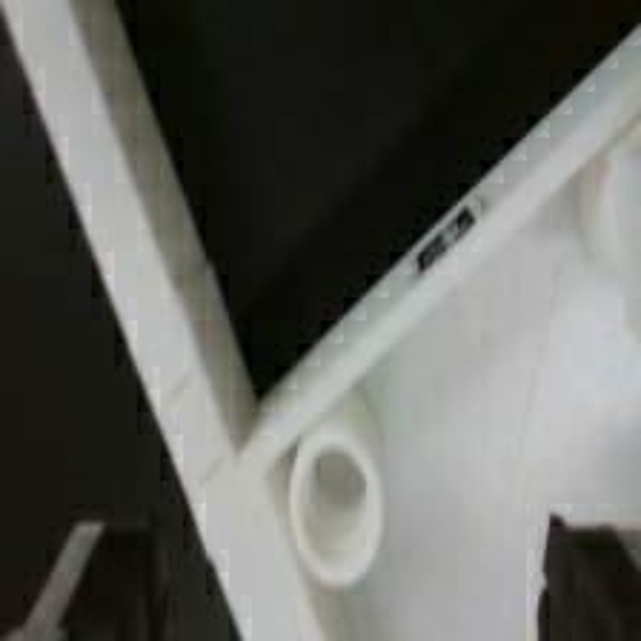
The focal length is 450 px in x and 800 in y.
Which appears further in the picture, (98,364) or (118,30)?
(98,364)

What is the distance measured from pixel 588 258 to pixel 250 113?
12.5cm

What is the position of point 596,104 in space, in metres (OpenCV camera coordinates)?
(0.079, -0.035, 0.132)

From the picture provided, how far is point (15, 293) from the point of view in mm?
188

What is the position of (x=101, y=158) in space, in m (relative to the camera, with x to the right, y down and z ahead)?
(-0.072, -0.029, 0.147)

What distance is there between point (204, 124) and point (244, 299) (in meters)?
0.040

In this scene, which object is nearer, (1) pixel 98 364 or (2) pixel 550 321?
(2) pixel 550 321

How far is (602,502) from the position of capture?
0.173 meters

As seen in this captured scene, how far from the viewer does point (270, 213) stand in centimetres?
17.3

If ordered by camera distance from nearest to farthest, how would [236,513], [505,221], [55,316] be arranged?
[505,221] → [236,513] → [55,316]

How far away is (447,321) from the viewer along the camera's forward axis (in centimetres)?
17.0

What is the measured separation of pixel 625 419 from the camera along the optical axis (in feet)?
0.549

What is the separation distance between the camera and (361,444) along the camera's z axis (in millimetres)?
155

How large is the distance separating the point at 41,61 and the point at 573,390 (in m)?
0.194

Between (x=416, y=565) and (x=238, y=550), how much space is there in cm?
7.3

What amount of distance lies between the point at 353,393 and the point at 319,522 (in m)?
0.030

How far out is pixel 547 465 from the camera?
0.568 ft

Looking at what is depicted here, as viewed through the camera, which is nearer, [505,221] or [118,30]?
[505,221]

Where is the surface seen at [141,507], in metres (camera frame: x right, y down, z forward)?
(-0.080, 0.047, 0.198)

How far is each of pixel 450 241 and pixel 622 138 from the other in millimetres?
50

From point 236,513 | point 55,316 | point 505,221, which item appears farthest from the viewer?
point 55,316

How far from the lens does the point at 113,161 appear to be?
147 mm

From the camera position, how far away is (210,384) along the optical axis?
15.6 cm
